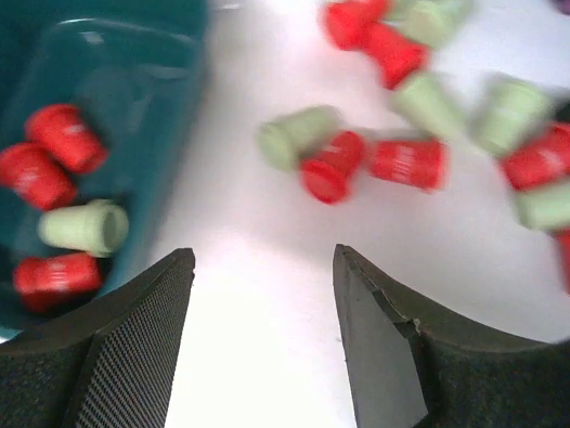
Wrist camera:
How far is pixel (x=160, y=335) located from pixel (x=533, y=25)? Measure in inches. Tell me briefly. ~13.7 in
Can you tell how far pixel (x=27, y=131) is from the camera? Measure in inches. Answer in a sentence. It's about 11.9 in away.
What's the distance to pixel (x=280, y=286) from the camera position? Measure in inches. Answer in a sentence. That's 10.9 in.
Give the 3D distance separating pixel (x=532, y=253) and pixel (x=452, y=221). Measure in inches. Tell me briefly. Looks like 2.1 in.
